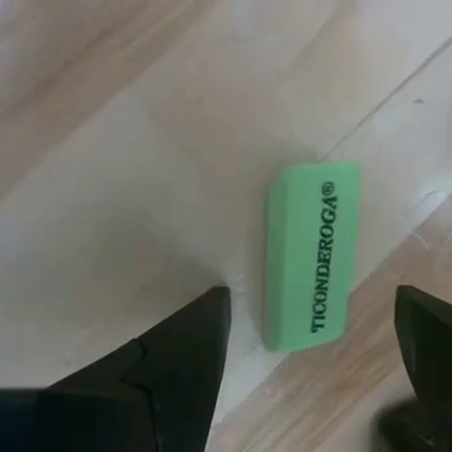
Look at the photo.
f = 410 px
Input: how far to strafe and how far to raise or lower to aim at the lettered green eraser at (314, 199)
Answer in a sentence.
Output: Jog 0.1in left and 1.2in up.
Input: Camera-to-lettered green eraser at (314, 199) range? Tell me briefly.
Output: Close to 3.7in.
